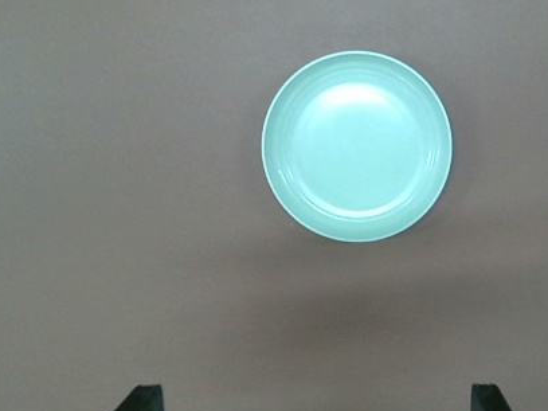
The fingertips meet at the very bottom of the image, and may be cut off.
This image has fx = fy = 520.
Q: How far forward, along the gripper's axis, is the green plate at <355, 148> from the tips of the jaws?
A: Approximately 0.402 m.
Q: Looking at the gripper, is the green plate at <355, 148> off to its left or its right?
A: Right!
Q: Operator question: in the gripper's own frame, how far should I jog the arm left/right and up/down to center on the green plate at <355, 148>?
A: 0.013 m to the right; 0.082 m up.
